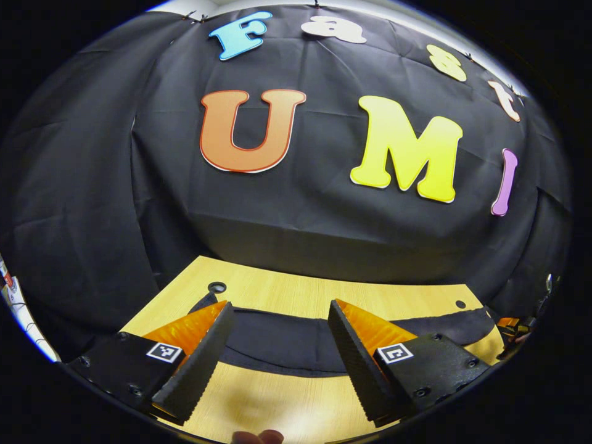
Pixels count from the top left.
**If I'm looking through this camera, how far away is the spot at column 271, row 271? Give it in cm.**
The spot at column 271, row 271 has a depth from the camera of 63.1 cm.

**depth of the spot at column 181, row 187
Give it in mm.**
The spot at column 181, row 187 is at a depth of 549 mm.

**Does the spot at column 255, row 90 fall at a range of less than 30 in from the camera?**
yes

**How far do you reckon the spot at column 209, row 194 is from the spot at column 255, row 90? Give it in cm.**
In the real scene, the spot at column 209, row 194 and the spot at column 255, row 90 are separated by 38.0 cm, point to point.

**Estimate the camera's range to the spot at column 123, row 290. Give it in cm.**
From the viewpoint of this photo, the spot at column 123, row 290 is 51.4 cm away.

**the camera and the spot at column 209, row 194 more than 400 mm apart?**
yes

